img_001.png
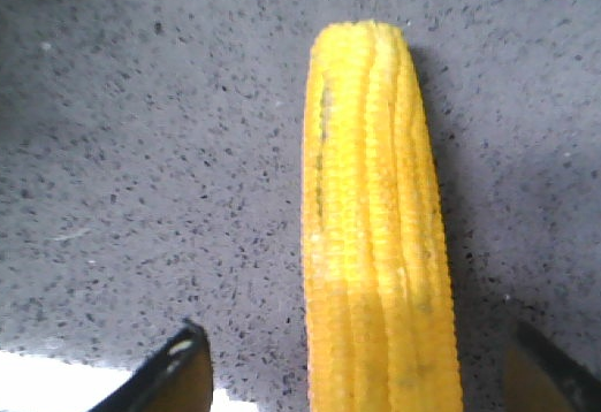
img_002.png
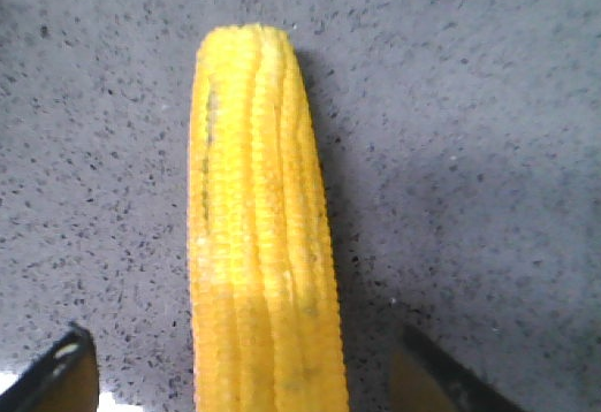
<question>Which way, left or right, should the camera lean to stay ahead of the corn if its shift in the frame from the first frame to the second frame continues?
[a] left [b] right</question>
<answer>[a]</answer>
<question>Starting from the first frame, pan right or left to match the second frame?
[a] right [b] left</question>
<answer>[a]</answer>
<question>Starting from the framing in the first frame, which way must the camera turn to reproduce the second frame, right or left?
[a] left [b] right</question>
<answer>[b]</answer>
